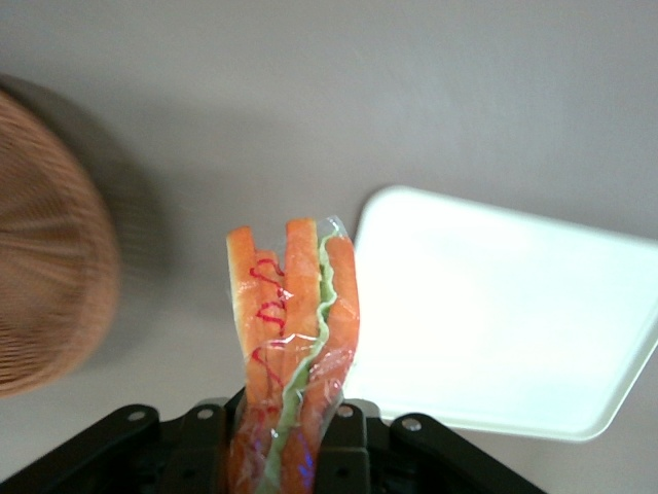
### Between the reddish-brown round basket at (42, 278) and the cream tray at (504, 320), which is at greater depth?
The cream tray is further.

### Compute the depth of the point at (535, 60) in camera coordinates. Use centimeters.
34.6 centimeters.

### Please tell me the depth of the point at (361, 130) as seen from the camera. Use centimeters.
I'd estimate 35.6 centimeters.

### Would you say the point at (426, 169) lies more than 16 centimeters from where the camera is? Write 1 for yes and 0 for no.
1

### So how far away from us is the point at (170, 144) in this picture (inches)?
Depth: 13.7 inches.

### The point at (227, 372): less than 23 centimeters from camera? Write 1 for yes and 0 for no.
0

